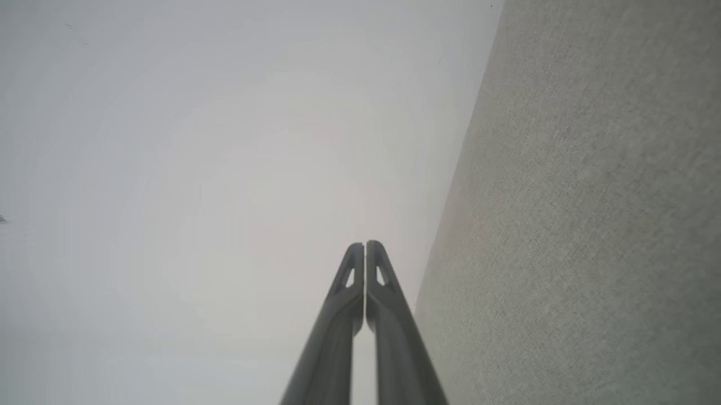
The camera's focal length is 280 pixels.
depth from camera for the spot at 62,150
about 19.4 in

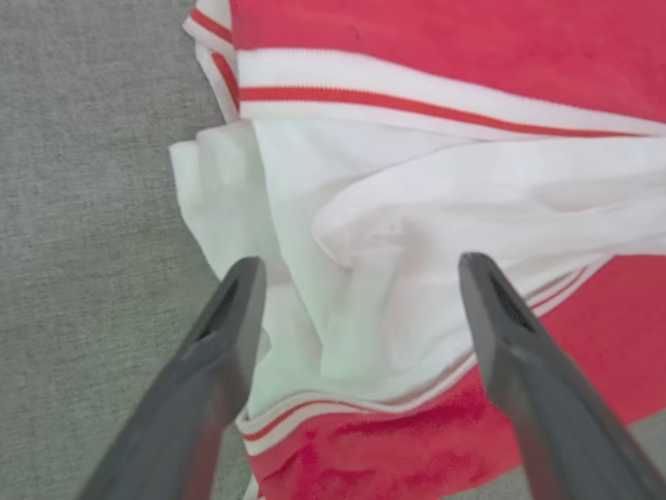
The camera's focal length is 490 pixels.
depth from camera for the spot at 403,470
about 6.1 in

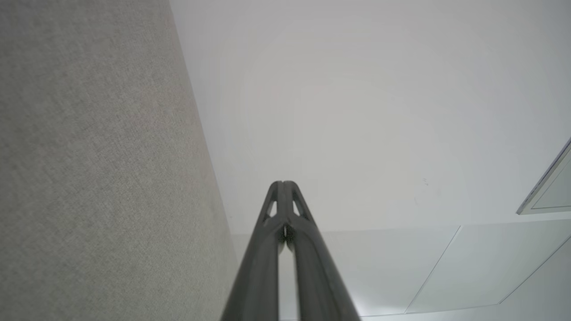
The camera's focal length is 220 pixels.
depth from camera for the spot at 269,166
about 25.5 in

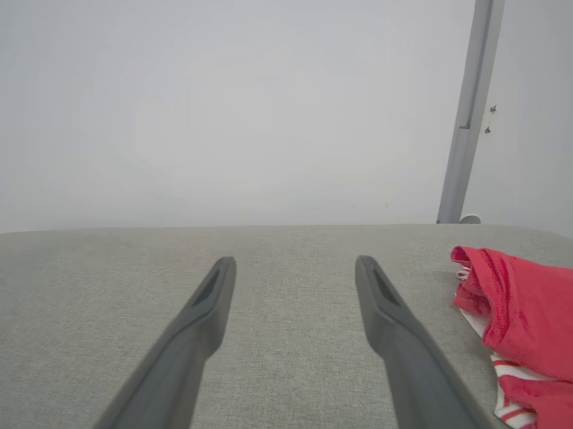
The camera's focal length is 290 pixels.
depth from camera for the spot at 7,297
about 13.9 in

